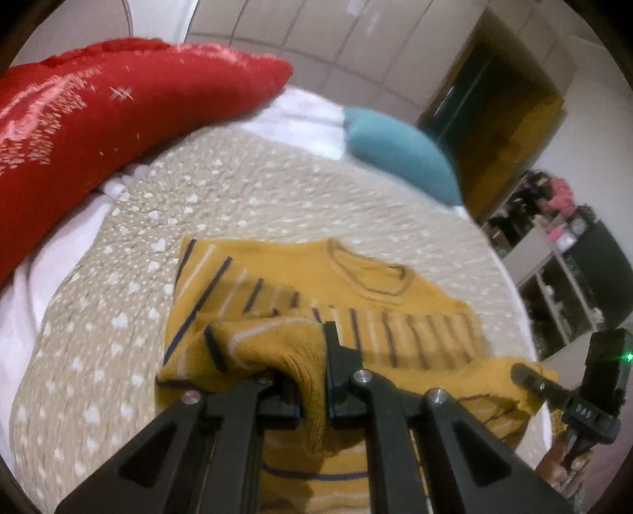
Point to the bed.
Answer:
(98,308)

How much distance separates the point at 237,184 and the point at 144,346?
0.259 meters

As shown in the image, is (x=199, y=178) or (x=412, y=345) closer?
(x=412, y=345)

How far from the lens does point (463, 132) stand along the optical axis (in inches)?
94.50

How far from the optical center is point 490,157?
2.049 m

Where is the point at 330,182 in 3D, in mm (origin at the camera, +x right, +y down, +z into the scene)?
(30, -154, 434)

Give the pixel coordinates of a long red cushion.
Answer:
[98,118]

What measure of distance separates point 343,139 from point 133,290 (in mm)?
716

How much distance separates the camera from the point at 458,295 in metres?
0.390

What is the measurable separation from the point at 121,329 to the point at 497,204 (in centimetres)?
281.6

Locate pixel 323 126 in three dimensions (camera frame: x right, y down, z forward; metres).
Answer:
(0.028, -0.462, 0.716)

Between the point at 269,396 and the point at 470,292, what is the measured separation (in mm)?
474

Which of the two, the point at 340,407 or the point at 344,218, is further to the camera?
the point at 344,218

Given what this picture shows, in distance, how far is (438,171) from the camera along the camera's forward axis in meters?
0.636

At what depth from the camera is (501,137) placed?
1.870 meters

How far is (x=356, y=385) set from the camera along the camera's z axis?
0.249 ft

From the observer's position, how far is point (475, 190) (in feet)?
7.411

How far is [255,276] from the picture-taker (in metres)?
0.244
